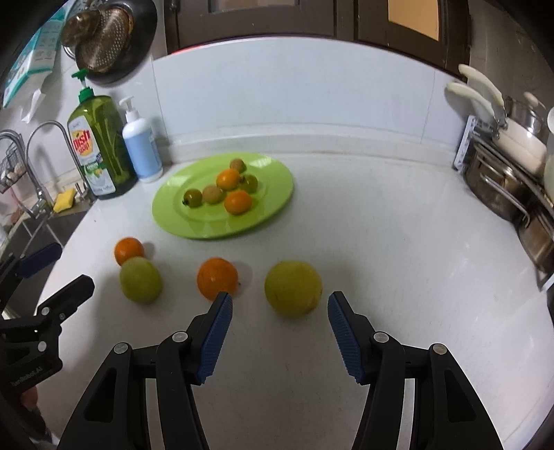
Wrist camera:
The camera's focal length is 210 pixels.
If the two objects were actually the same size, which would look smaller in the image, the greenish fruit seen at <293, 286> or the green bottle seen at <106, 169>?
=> the green bottle
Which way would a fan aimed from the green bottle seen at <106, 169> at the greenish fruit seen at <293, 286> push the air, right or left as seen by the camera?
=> right
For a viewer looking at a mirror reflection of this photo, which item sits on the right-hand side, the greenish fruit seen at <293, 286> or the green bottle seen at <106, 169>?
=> the green bottle
